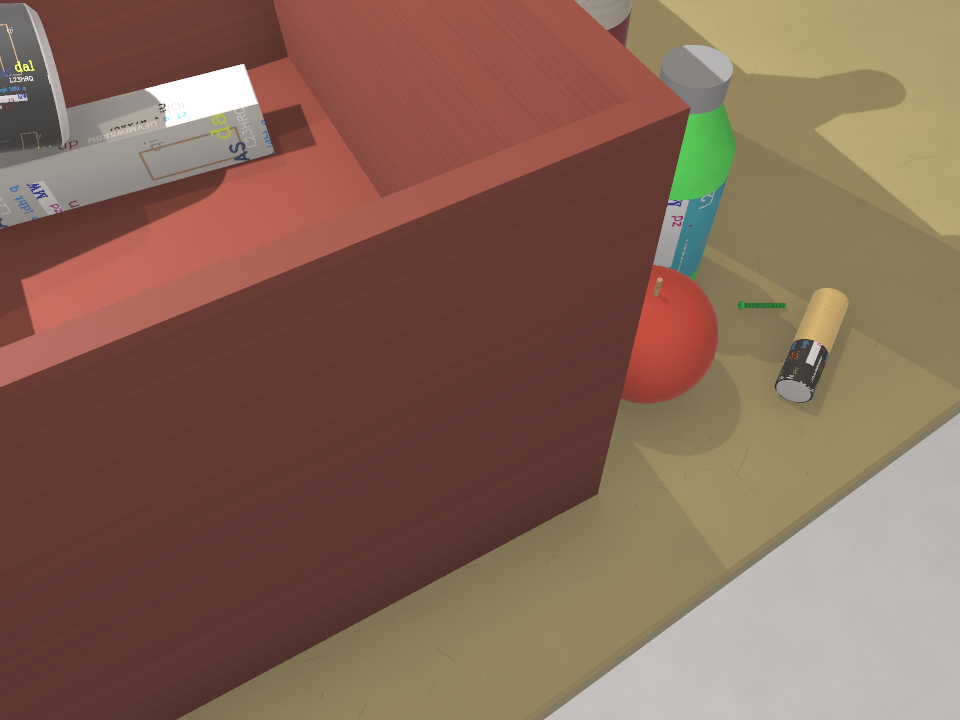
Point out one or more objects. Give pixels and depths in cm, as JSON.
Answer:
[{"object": "bolt", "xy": [760, 305], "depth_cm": 41.5}]

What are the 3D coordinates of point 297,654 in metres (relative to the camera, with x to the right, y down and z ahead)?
(-0.077, 0.125, 0.324)

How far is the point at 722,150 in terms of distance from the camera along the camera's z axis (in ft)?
1.132

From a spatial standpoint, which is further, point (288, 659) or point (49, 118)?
point (49, 118)

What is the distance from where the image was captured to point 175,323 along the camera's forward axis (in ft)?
0.490

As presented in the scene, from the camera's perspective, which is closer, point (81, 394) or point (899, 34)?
point (81, 394)

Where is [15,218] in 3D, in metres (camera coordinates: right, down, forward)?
(-0.280, -0.085, 0.462)

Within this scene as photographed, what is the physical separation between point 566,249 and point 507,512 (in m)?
0.154

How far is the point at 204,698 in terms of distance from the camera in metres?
0.309

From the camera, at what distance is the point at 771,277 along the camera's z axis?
0.430m

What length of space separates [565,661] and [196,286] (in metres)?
0.237

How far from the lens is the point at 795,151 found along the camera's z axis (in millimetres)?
485

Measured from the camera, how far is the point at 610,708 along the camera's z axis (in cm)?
103.5

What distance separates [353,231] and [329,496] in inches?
4.04

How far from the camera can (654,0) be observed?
581 millimetres

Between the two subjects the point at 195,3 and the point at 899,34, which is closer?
the point at 195,3

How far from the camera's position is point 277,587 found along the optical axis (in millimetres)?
264

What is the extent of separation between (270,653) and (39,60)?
31.5 centimetres
